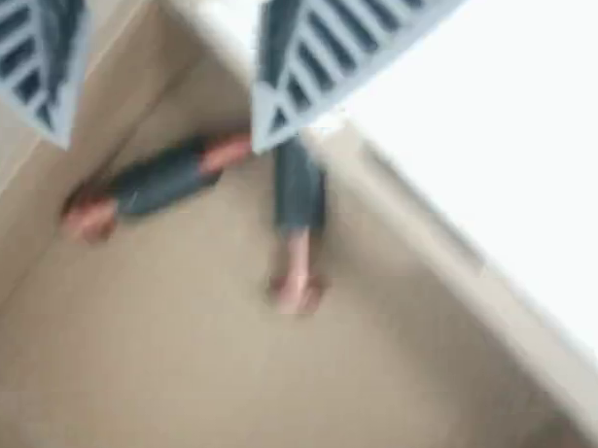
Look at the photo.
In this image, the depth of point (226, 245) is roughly 25.1 cm.
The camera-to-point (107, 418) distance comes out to 22.4 cm.
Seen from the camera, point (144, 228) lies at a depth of 25.0 cm.
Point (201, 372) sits 23.3 cm from the camera.
